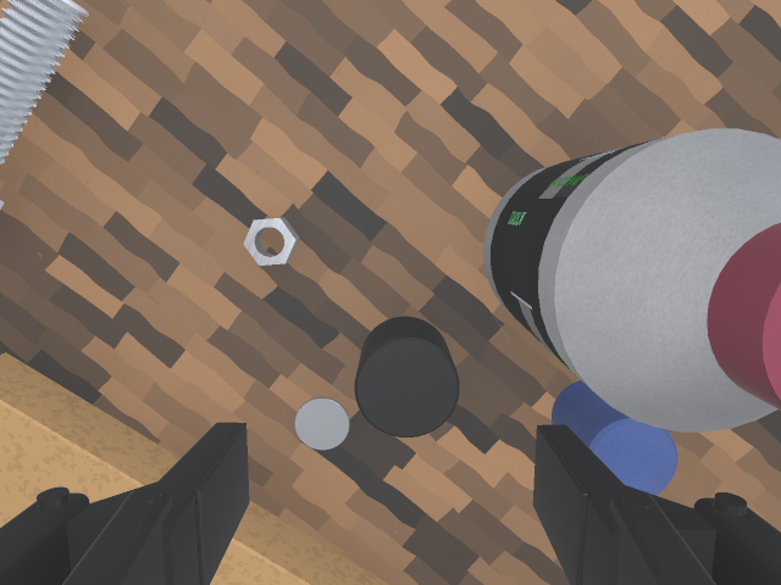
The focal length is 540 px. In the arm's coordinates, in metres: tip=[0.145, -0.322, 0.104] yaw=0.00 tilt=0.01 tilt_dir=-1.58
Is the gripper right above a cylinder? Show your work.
Cylinder: pixel (406, 378)
Where the gripper would land: (391, 396)
Error right in the picture ≈ 0.005 m
Error up in the picture ≈ 0.006 m
Picture right, in the arm's axes = (cos(yaw), sin(yaw)) = (cos(0.00), sin(0.00)) = (1.000, 0.000)
Picture up, in the arm's axes = (-sin(yaw), cos(yaw)) = (0.000, 1.000)
Move = error right * picture right + error up * picture up = 0.005 * (1.000, 0.000) + 0.006 * (0.000, 1.000) = (0.005, 0.006) m
New position = tip + move = (0.145, -0.322) + (0.005, 0.006) = (0.150, -0.316) m
Length of the move = sqrt(0.005^2 + 0.006^2) = 0.008 m
Lined up (within 0.02 m)? 0.008 < 0.02, so yes
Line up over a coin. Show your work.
Coin: pixel (322, 423)
Where the gripper would land: (391, 396)
Error right in the picture ≈ -0.026 m
Error up in the picture ≈ -0.022 m
Picture right, in the arm's axes = (cos(yaw), sin(yaw)) = (cos(0.00), sin(0.00)) = (1.000, 0.000)
Picture up, in the arm's axes = (-sin(yaw), cos(yaw)) = (0.000, 1.000)
Move = error right * picture right + error up * picture up = -0.026 * (1.000, 0.000) + (-0.022) * (0.000, 1.000) = (-0.026, -0.022) m
New position = tip + move = (0.145, -0.322) + (-0.026, -0.022) = (0.119, -0.344) m
Length of the move = sqrt((-0.026)^2 + (-0.022)^2) = 0.034 m
Lined up before the move (within 0.02 m)? 0.034 >= 0.02, so no
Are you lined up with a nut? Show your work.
Nut: pixel (258, 249)
Where the gripper would land: (391, 396)
Error right in the picture ≈ -0.047 m
Error up in the picture ≈ 0.044 m
Picture right, in the arm's axes = (cos(yaw), sin(yaw)) = (cos(0.00), sin(0.00)) = (1.000, 0.000)
Picture up, in the arm's axes = (-sin(yaw), cos(yaw)) = (0.000, 1.000)
Move = error right * picture right + error up * picture up = -0.047 * (1.000, 0.000) + 0.044 * (0.000, 1.000) = (-0.047, 0.044) m
New position = tip + move = (0.145, -0.322) + (-0.047, 0.044) = (0.098, -0.278) m
Length of the move = sqrt((-0.047)^2 + 0.044^2) = 0.064 m
Lined up (within 0.02 m)? 0.064 >= 0.02, so no
